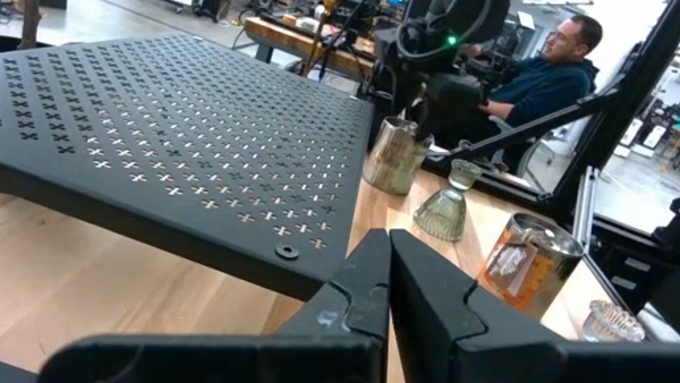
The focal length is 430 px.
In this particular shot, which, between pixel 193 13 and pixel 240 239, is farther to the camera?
pixel 193 13

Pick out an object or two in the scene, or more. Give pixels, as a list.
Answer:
- person [556, 61]

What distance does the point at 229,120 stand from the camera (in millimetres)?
265

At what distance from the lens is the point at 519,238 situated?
403 mm

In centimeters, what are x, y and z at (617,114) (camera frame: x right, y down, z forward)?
(47.4, -13.2, 71.4)

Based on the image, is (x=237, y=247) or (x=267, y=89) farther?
(x=267, y=89)

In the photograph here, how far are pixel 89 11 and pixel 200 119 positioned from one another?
3.81 meters

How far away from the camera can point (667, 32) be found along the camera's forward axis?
0.66 meters

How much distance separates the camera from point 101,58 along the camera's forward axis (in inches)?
11.24

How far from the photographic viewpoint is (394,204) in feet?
2.04

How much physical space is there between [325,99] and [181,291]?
19.6 centimetres

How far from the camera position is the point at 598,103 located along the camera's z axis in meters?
0.71

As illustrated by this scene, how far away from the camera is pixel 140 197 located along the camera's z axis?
0.561 feet

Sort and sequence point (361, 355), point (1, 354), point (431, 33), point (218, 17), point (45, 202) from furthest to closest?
point (218, 17) → point (431, 33) → point (1, 354) → point (45, 202) → point (361, 355)

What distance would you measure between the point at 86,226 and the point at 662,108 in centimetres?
454.3

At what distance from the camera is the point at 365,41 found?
61.72 inches

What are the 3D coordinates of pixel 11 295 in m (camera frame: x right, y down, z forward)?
(-0.220, 0.069, 0.289)

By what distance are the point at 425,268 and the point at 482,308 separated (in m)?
0.02
